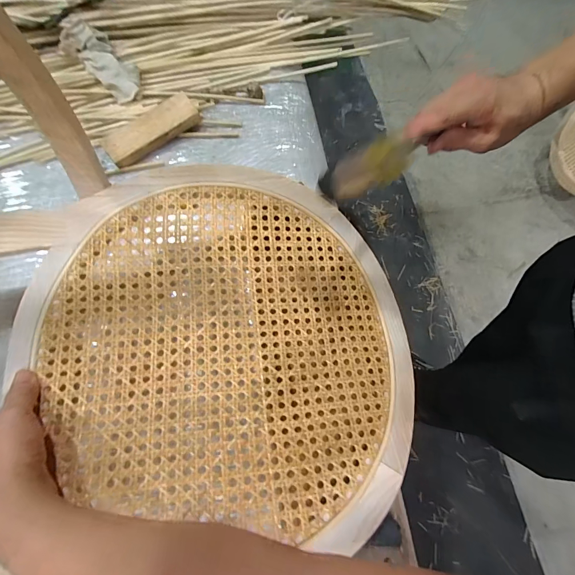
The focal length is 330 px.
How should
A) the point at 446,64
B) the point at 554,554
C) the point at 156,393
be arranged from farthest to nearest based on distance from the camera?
the point at 446,64 → the point at 554,554 → the point at 156,393

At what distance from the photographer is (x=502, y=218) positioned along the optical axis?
138.6cm

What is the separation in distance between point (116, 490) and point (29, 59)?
0.39m

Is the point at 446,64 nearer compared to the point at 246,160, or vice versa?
the point at 246,160

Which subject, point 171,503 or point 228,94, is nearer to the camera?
point 171,503

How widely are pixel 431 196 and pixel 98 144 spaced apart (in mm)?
1257

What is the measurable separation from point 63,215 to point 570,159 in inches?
62.58

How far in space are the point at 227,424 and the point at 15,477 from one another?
0.17 metres

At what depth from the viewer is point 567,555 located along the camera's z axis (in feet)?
3.27

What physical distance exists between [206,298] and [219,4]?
59.0cm

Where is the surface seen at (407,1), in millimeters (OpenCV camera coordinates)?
(235, -562, 650)

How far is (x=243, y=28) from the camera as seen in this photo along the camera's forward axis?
2.073 feet

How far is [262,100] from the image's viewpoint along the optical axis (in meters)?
0.60

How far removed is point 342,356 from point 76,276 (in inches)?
12.46

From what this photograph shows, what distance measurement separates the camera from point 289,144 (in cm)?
57.1

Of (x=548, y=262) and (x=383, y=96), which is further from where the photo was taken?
(x=383, y=96)

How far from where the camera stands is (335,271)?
0.43 meters

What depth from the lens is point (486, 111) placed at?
1.139 ft

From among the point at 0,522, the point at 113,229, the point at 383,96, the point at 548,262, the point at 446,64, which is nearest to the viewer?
the point at 0,522

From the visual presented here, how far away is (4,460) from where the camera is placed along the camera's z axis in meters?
0.26

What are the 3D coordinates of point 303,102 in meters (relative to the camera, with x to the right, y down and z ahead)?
(0.030, -0.342, 0.612)

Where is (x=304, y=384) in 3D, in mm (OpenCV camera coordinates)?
(20, 108, 371)

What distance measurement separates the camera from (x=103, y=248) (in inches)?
14.92
